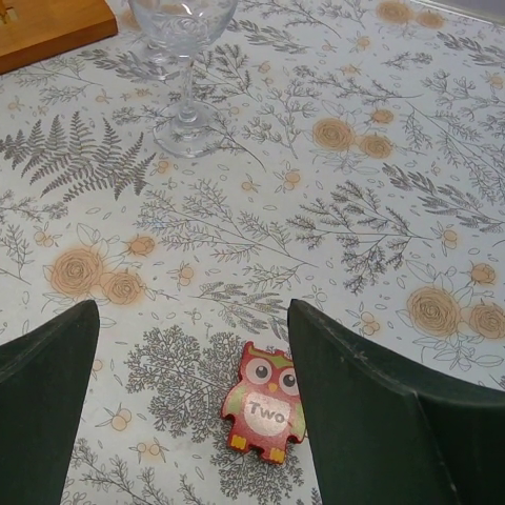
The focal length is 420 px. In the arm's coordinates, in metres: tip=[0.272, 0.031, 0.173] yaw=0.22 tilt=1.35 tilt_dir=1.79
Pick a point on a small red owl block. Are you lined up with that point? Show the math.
Small red owl block: at (262, 404)
Going straight down, the gripper lands at: (196, 388)
Error right in the picture ≈ 0.043 m
Error up in the picture ≈ -0.014 m
Picture right, in the arm's axes = (cos(yaw), sin(yaw)) = (cos(0.22), sin(0.22)) = (0.976, 0.218)
Picture up, in the arm's axes = (-sin(yaw), cos(yaw)) = (-0.218, 0.976)
Move = error right × picture right + error up × picture up = 0.043 × (0.976, 0.218) + (-0.014) × (-0.218, 0.976) = (0.045, -0.004) m
New position = tip + move = (0.272, 0.031) + (0.045, -0.004) = (0.317, 0.027) m
Length of the move = √(0.045² + (-0.004)²) = 0.045 m
Lined up (within 0.02 m)? 0.045 ≥ 0.02, so no
